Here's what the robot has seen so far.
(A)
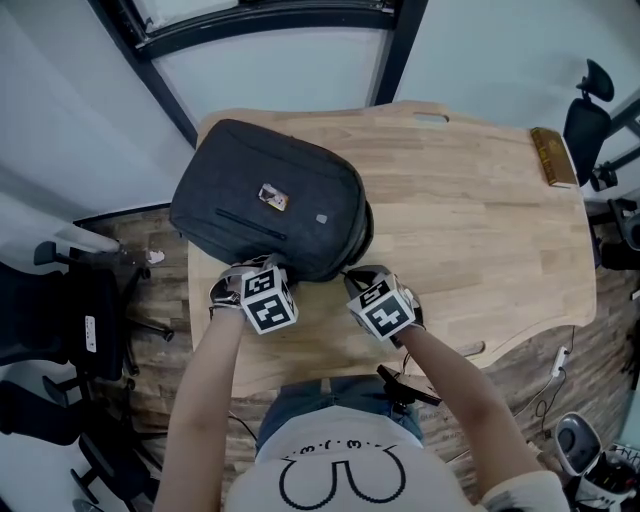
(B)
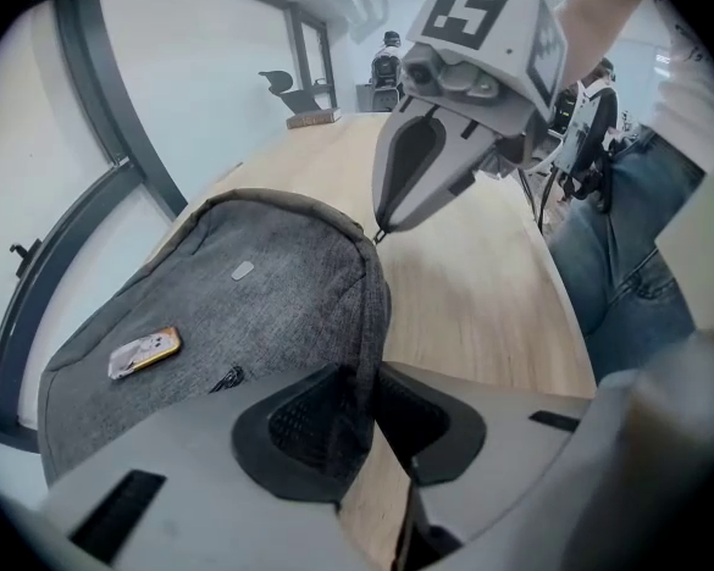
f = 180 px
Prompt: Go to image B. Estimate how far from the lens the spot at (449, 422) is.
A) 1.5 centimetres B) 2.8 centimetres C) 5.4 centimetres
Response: C

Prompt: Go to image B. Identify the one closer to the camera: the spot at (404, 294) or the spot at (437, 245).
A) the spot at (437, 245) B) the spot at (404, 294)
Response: B

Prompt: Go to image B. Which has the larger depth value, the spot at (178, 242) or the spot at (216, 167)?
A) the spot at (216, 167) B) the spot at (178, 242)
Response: A

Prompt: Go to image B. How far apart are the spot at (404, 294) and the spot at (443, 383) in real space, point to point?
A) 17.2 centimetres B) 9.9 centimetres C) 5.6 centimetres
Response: B

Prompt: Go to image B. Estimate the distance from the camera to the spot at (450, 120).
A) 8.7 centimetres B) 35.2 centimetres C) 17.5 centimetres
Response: A

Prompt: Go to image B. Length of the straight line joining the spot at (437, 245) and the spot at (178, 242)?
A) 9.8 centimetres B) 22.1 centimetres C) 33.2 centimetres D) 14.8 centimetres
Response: C

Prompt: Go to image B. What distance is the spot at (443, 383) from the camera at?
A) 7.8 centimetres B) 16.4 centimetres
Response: A

